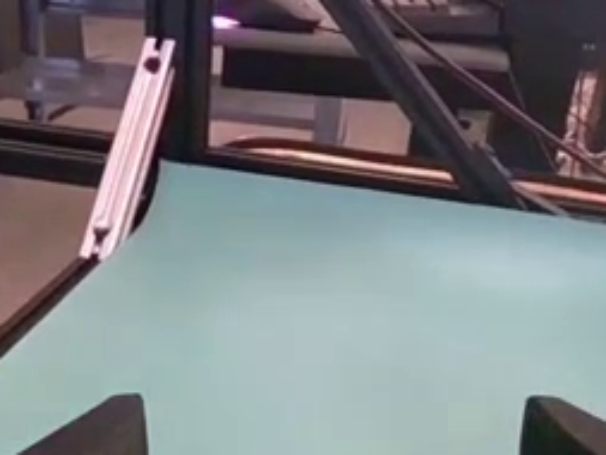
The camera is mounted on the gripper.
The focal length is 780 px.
**Question:** From the camera, how far is the surface at (190, 252)?
A: 45.2 centimeters
B: 17.7 centimeters
C: 28.3 centimeters
**Answer:** A: 45.2 centimeters

**Question:** Distance between the surface at (231, 405) and the surface at (559, 49) please
A: 15.4 centimeters
B: 64.6 centimeters
C: 40.0 centimeters
D: 24.8 centimeters
**Answer:** B: 64.6 centimeters

**Question:** Along the viewing direction, how far away is the surface at (408, 319)?
A: 16.0 centimeters
B: 40.2 centimeters
C: 25.4 centimeters
D: 10.1 centimeters
**Answer:** B: 40.2 centimeters

**Question:** Would you say the surface at (556, 159) is behind the surface at (590, 185), depth-wise, from the camera's view?
A: No
B: Yes
**Answer:** B: Yes

**Question:** In terms of distance from the camera, does the surface at (559, 49) exceed the surface at (508, 187)?
A: No
B: Yes
**Answer:** B: Yes

**Question:** Check whether the distance from the camera to the surface at (231, 405) is below 40 centimeters.
A: Yes
B: No
**Answer:** A: Yes

